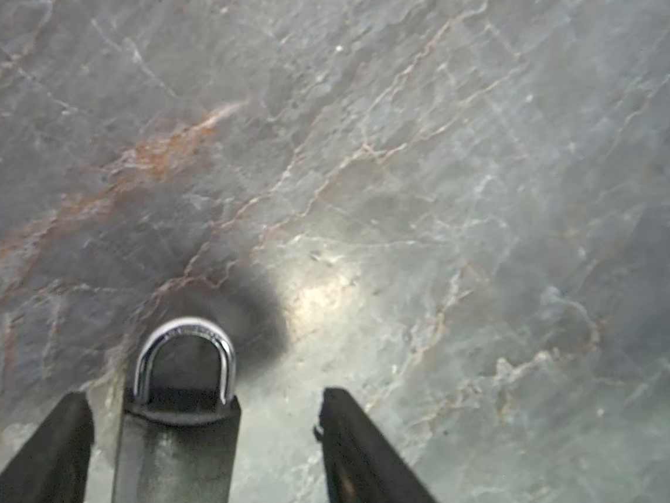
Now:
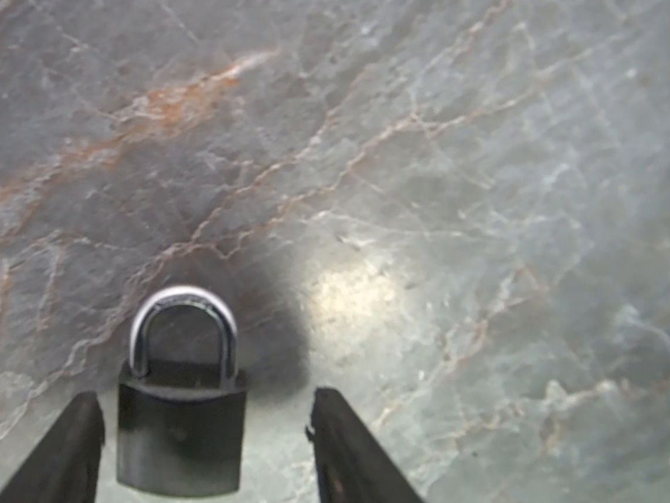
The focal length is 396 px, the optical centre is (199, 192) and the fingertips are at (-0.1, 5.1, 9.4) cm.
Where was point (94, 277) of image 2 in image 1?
[95, 320]
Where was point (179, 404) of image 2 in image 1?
[182, 428]
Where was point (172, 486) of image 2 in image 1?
out of view
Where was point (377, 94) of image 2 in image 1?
[334, 131]
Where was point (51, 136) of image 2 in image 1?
[46, 193]
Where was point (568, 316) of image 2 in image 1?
[506, 301]
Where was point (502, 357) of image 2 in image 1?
[458, 344]
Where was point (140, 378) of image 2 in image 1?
[143, 405]
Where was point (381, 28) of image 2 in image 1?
[332, 76]
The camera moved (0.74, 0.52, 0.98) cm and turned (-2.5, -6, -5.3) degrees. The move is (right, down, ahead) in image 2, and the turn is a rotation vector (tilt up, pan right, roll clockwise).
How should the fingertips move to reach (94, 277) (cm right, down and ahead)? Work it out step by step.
In image 1: (95, 320)
Lens distortion: small
Corrected for the turn = (95, 320) rotated by (2.5, 6, 5.3) degrees = (129, 291)
Parallax in x = 129 - 94 = 35 px
Pixels from centre = 129 - 199 = -70 px
Depth = (focal length * move right - pixels from centre * move ahead) / parallax = (396 * 0.74 - (-70) * 0.98) / 35 = (293.04 - (-68.6)) / 35 = 361.64 / 35 = 10.3 cm
Right of the camera = (x - centre x) * depth / focal length = (94 - 199) * 10.3 / 396 = -2.7 cm
Down from the camera = (y - centre y) * depth / focal length = (277 - 192) * 10.3 / 396 = 2.2 cm
From the fingertips = (right, down, depth) - fingertips = (-2.7, 2.2, 10.3) - (-0.1, 5.1, 9.4) = (-2.6, -2.9, 0.9) cm
If I closed now, would that point be between the fingertips? no
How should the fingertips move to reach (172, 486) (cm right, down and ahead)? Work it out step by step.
In image 1: out of view, so can't triangulate
Depth by eye ~ 9.7 cm
Right of the camera ~ -0.7 cm
Down from the camera ~ 6.7 cm
From the fingertips = (right, down, depth) - fingertips = (-0.7, 6.7, 9.7) - (-0.1, 5.1, 9.4) = (-0.6, 1.6, 0.3) cm
If I closed now, would that point be between the fingertips? maybe
